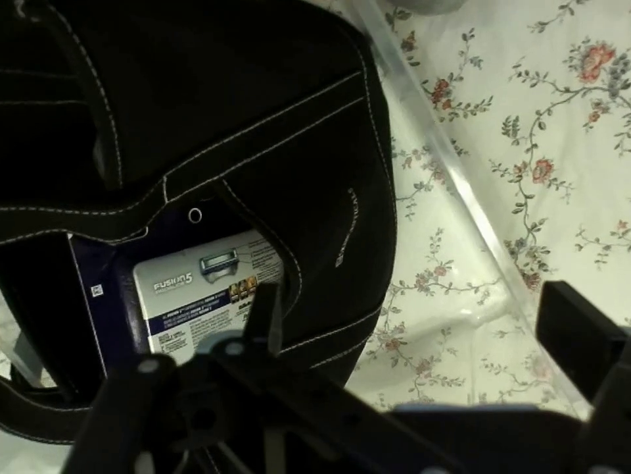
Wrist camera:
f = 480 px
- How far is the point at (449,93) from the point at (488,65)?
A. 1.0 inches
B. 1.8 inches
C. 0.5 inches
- B. 1.8 inches
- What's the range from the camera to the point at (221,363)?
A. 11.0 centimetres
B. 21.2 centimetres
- A. 11.0 centimetres
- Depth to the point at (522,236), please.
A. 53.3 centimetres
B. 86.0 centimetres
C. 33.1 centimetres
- A. 53.3 centimetres
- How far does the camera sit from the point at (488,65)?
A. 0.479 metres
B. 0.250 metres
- A. 0.479 metres
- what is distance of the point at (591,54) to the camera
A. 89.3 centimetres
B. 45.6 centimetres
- B. 45.6 centimetres
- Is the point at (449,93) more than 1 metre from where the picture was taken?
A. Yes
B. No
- B. No
